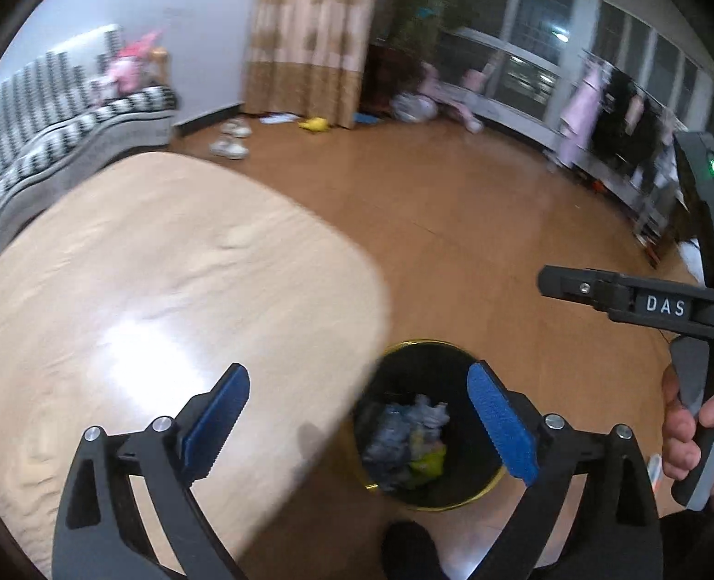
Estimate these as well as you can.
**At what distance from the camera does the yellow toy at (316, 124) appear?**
150.3 centimetres

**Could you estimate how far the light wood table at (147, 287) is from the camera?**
17.2 centimetres

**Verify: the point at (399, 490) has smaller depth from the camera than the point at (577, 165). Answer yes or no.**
yes

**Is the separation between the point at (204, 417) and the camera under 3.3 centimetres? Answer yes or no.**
no

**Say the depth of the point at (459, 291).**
82.7 centimetres

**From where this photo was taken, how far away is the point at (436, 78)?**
190.6 centimetres

